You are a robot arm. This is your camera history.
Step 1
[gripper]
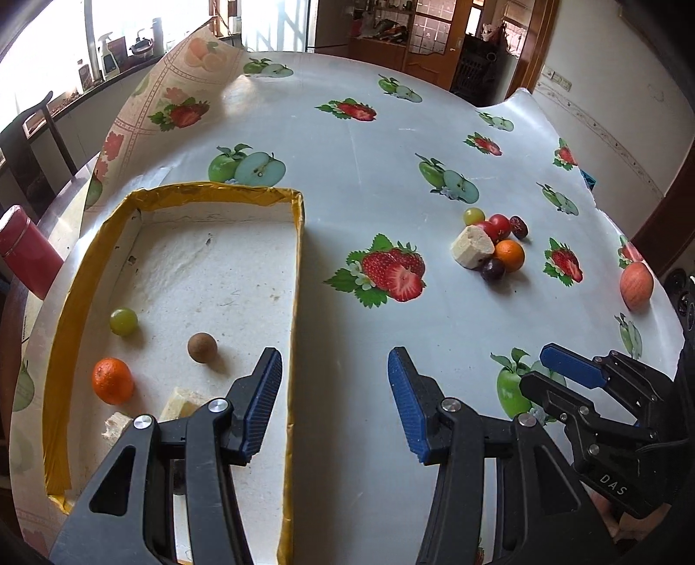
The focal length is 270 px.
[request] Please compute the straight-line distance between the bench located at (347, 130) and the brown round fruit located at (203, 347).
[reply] 308 mm
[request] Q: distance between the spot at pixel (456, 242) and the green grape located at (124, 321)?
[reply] 310 mm
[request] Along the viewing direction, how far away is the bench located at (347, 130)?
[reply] 310 mm
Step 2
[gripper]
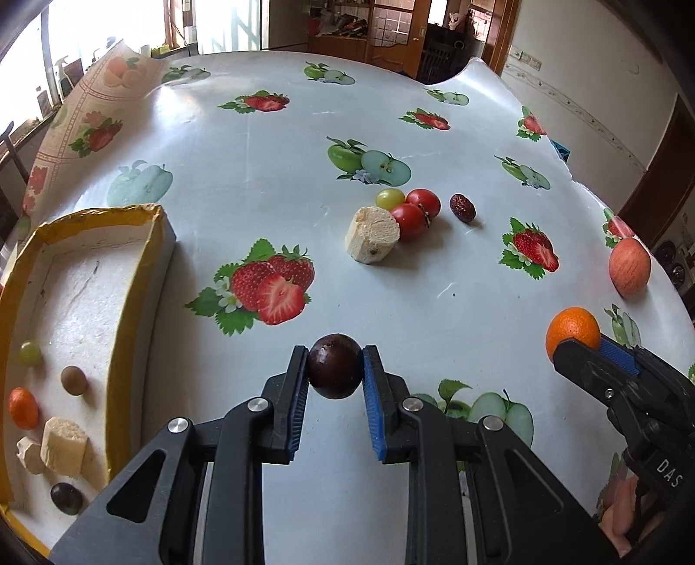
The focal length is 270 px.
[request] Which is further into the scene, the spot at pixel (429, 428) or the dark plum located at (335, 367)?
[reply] the dark plum located at (335, 367)
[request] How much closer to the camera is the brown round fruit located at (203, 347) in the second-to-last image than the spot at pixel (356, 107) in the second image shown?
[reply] 163 mm
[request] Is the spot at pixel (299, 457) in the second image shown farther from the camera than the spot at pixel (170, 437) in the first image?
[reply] yes
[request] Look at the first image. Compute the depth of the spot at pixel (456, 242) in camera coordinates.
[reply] 247 mm
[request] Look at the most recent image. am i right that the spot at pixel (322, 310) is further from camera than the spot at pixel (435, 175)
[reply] no
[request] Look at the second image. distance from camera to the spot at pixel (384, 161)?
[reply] 269 mm
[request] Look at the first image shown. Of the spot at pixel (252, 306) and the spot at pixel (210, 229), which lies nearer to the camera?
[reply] the spot at pixel (252, 306)
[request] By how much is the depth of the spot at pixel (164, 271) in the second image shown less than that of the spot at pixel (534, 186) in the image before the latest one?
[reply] 166 mm
